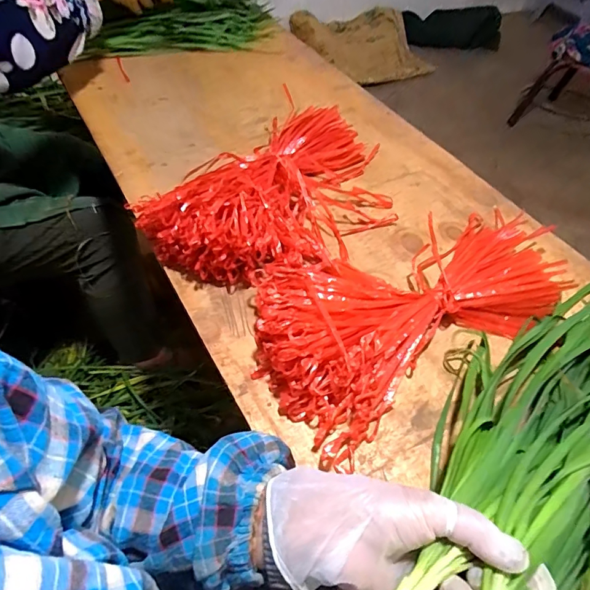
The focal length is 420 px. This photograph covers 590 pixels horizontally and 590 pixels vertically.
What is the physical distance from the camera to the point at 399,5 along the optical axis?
7.670 feet

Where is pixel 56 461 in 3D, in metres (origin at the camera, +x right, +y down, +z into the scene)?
(-0.123, 0.086, 0.217)

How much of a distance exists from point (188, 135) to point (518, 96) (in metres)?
1.78

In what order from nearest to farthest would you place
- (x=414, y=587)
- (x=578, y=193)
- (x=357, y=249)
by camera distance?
(x=414, y=587) < (x=357, y=249) < (x=578, y=193)

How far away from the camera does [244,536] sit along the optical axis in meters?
0.26

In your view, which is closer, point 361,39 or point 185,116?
point 185,116

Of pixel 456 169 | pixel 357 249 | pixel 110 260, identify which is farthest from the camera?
pixel 110 260

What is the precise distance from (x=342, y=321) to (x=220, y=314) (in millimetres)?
136

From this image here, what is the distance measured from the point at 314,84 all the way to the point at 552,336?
1.919ft

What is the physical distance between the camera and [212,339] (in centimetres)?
44.0

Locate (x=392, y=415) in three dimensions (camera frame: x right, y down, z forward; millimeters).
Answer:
(92, 114, 398)

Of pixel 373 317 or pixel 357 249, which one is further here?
pixel 357 249

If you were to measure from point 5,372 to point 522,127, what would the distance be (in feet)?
6.75

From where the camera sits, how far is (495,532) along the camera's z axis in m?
0.24

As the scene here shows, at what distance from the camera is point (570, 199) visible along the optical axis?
1.55m

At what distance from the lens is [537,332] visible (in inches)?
16.67

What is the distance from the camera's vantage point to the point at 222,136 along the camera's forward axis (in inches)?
25.88

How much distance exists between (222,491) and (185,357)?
762mm

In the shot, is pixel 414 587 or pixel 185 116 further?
pixel 185 116

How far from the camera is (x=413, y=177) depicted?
0.61m

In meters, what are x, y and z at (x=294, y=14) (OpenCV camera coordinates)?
(-0.005, -1.421, 2.135)

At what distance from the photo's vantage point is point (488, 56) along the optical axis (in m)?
2.19

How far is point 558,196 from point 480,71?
900mm
